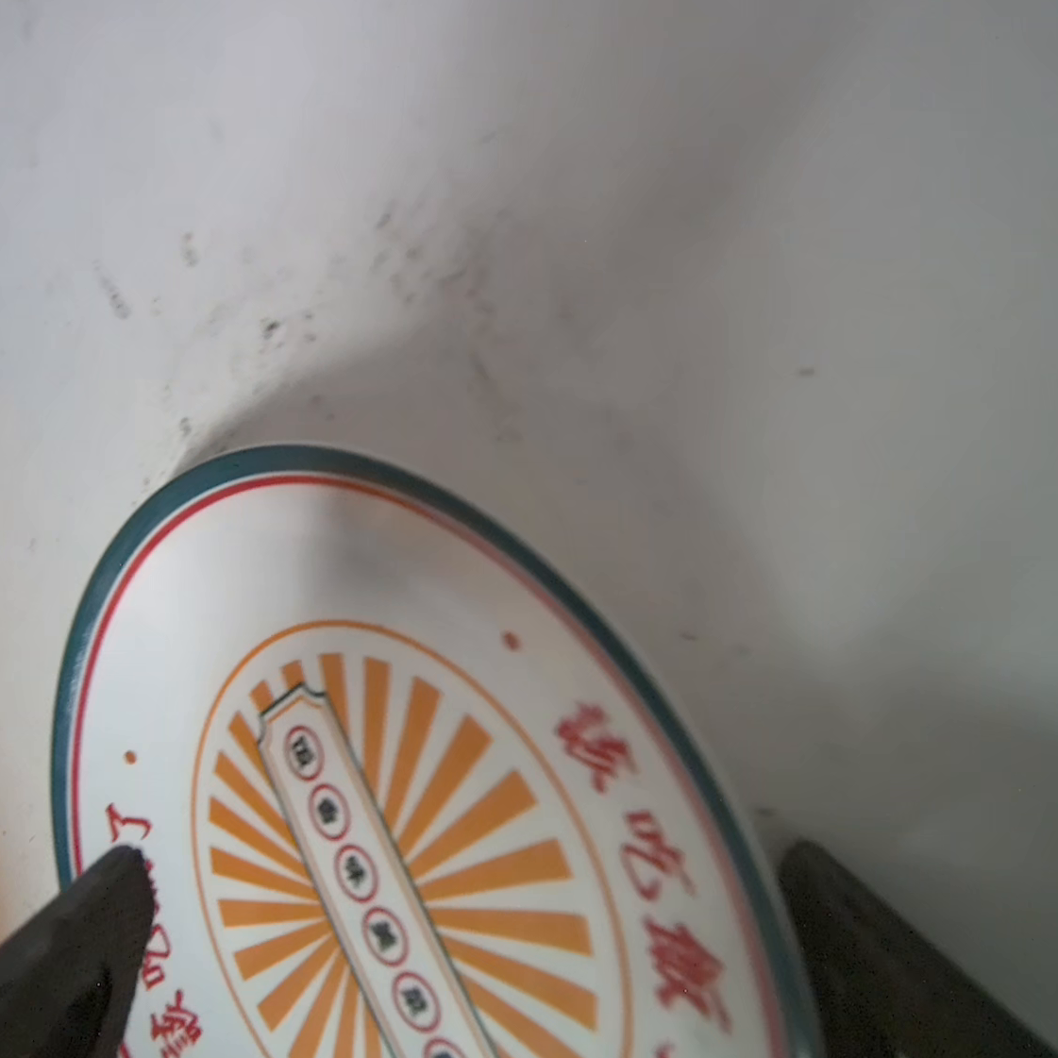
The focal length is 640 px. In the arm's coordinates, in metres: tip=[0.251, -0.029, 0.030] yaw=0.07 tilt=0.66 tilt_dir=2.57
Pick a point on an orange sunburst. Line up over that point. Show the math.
Orange sunburst: at (422, 789)
Spot straight below the gripper: (512, 829)
Offset right in the image ≈ -0.019 m
Offset up in the image ≈ 0.001 m
Image right, in the arm's axes = (cos(yaw), sin(yaw)) = (cos(0.07), sin(0.07)) = (0.998, 0.070)
Image up, in the arm's axes = (-sin(yaw), cos(yaw)) = (-0.070, 0.998)
Move = offset right × image right + offset up × image up = -0.019 × (0.998, 0.070) + 0.001 × (-0.070, 0.998) = (-0.019, 0.000) m
Target = tip + move = (0.251, -0.029) + (-0.019, 0.000) = (0.232, -0.029) m
Distance to move = √((-0.019)² + 0.000²) = 0.019 m
Lined up before moving (within 0.02 m)? 0.019 < 0.02, so yes
